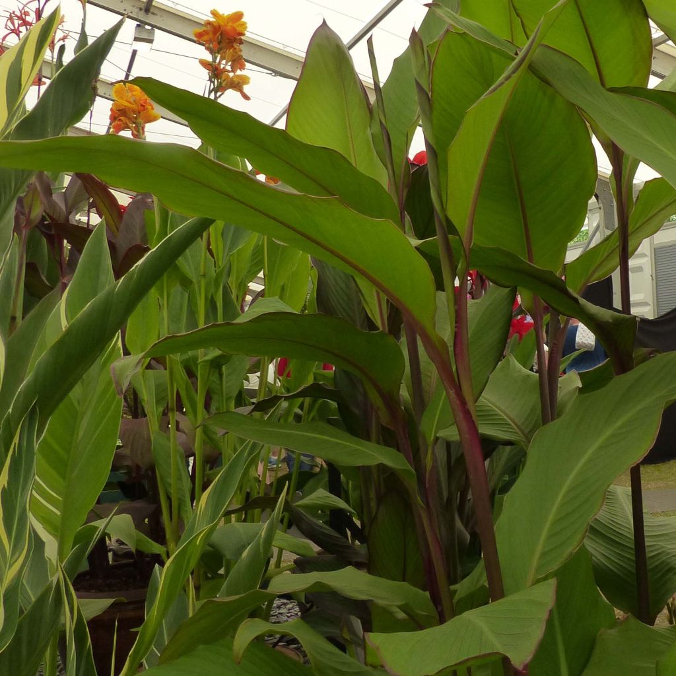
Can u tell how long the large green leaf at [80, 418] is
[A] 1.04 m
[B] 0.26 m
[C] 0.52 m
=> C
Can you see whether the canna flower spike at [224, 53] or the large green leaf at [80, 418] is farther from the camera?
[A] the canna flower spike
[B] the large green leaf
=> A
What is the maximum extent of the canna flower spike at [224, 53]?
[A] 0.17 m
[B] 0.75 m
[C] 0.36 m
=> A
